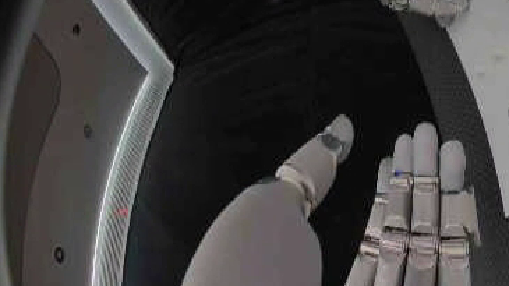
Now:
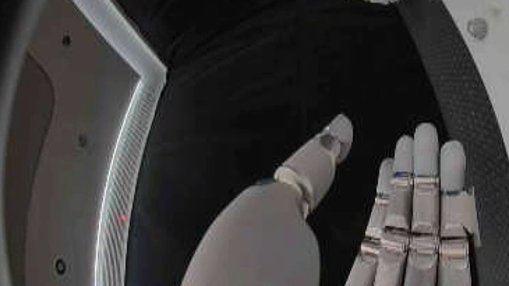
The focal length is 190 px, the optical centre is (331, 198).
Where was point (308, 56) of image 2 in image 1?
[316, 68]
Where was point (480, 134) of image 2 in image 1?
[476, 166]
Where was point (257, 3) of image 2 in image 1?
[267, 10]
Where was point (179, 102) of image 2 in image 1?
[185, 101]
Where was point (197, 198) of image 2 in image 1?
[199, 199]
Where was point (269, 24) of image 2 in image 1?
[279, 32]
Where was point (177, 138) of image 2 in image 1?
[182, 137]
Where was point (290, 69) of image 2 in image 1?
[297, 79]
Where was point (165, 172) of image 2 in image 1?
[168, 169]
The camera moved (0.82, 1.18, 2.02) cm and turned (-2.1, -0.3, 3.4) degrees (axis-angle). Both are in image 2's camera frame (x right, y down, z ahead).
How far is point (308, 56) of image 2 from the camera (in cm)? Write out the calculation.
Match in image 1: (316, 68)
Lens distortion: too large to triangulate
Estimated depth: about 91.2 cm
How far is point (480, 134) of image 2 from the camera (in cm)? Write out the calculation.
Match in image 1: (476, 166)
Lens distortion: too large to triangulate
Estimated depth: about 22.0 cm
